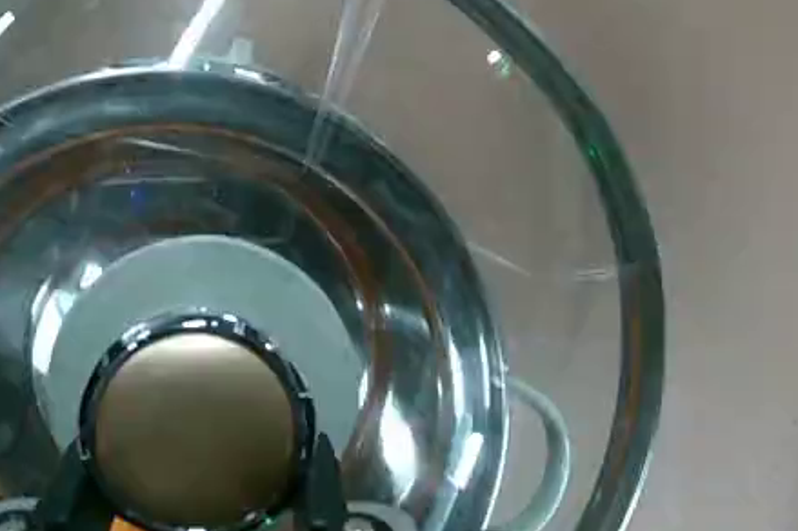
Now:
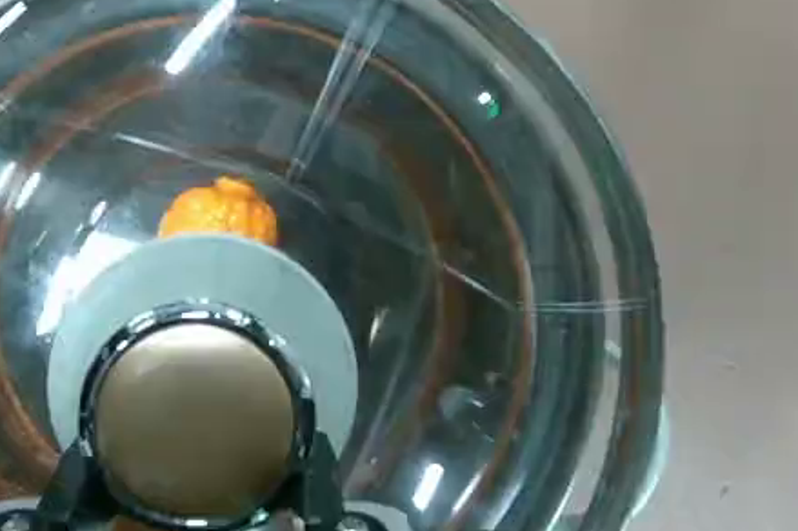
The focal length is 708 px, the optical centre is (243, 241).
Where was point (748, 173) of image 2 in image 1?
hidden
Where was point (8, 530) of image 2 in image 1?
on the gripper
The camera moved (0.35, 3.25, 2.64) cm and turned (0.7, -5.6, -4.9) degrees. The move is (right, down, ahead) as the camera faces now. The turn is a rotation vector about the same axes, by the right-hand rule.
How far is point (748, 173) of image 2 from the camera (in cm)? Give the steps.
Match in image 1: hidden, so can't triangulate
Estimated depth: about 34.7 cm
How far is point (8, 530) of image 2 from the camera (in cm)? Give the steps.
Match in image 1: it moves with the camera, so can't triangulate
Estimated depth: about 10.7 cm
